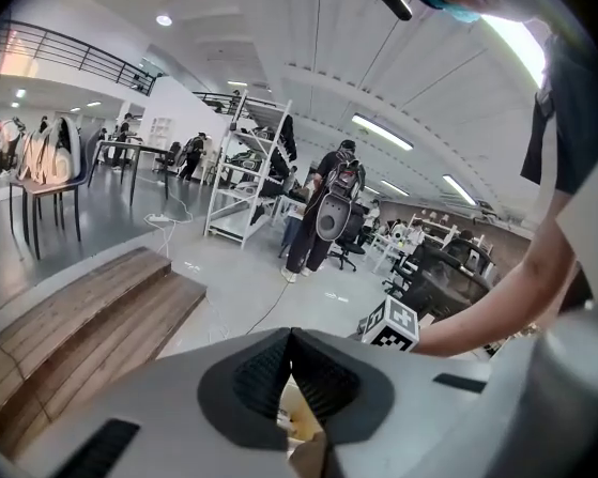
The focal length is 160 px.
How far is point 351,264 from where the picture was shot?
10.006 feet

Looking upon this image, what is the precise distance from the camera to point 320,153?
16.234 ft

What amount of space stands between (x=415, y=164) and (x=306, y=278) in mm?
3958

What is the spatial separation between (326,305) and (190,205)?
91.34 inches

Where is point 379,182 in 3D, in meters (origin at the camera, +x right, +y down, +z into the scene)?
(2.714, -1.932, 5.096)

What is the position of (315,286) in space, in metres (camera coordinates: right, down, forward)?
(0.207, 0.592, 1.978)

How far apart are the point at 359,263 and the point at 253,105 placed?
3.601 m

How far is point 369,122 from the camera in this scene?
7.468 ft

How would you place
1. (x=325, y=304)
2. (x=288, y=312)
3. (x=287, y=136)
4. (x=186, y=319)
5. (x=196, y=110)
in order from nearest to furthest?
1. (x=186, y=319)
2. (x=288, y=312)
3. (x=325, y=304)
4. (x=287, y=136)
5. (x=196, y=110)

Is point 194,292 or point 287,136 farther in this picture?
point 287,136

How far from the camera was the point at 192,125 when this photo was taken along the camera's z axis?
3.846m

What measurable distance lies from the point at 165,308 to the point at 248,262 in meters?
1.153

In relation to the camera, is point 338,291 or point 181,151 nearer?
point 338,291

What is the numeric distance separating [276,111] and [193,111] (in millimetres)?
4283

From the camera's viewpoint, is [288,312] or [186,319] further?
[288,312]

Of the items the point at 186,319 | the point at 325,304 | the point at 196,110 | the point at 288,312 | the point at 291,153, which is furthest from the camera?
the point at 196,110

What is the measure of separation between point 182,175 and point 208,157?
934 mm

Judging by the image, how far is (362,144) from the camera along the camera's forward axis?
3.853m

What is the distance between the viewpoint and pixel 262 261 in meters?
2.053

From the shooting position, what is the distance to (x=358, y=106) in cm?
240.9

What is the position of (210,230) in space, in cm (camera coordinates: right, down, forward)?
(-124.6, -13.4, 208.2)

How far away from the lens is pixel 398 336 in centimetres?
18.7

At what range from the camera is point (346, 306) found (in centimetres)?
179.4
